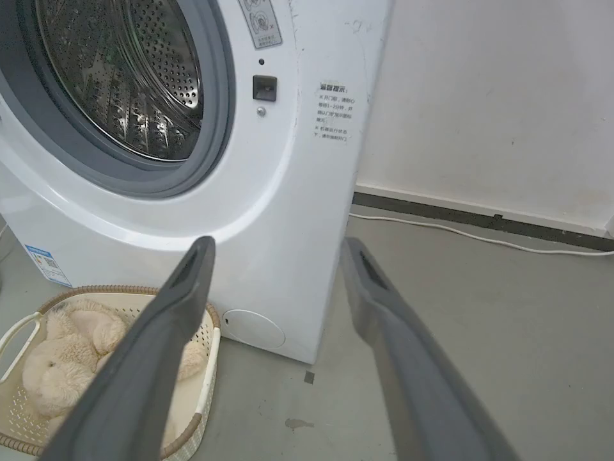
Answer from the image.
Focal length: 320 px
1. What depth would a depth sensor at the camera report for point <110, 121>? Roughly is fine.
It's roughly 0.47 m from the lens.
2. How far from the camera would you say point <162, 172> is? Roughly is fine.
Close to 0.42 m.
3. Let me know the depth of point <439, 106>. Roughly is fine.
I'd say 0.76 m.
4. Depth estimate for point <559, 63>, please. Roughly is fine.
It's 0.67 m away.
5. For the log: distance between point <162, 172> and point <110, 121>? Roughly is fine.
About 0.15 m apart.
